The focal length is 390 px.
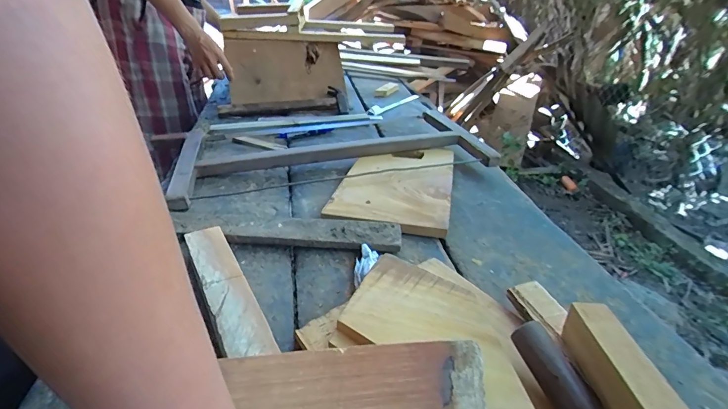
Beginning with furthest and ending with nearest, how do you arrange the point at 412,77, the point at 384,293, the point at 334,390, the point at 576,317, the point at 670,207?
the point at 670,207
the point at 412,77
the point at 384,293
the point at 576,317
the point at 334,390

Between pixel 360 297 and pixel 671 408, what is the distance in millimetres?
263

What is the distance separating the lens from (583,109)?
229.7 centimetres

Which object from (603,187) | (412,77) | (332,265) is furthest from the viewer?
(603,187)

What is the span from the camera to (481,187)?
0.749m

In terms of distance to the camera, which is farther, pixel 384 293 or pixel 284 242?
pixel 284 242

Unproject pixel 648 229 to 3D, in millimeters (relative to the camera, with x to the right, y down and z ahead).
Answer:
(1340, 120, 1843)

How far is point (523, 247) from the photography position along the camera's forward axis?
0.585m

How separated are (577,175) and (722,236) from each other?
75.0cm

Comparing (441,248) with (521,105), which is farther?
(521,105)

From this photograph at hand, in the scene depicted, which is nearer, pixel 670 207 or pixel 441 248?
pixel 441 248

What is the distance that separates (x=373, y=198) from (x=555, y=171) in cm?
204.7

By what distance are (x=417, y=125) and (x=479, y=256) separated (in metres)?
0.509

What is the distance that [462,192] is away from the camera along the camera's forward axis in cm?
73.1

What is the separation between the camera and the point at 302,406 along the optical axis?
284 mm

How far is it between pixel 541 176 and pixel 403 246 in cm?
196.3

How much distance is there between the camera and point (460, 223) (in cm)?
63.8

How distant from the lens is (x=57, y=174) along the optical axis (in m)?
0.097

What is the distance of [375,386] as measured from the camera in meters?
0.299

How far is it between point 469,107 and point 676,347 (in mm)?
1917

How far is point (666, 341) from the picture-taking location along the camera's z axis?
44.6 centimetres

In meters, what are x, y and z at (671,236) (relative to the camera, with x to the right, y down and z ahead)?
(1.437, 0.149, 1.827)

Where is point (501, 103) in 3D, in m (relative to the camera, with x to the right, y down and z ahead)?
(0.905, -0.667, 2.577)
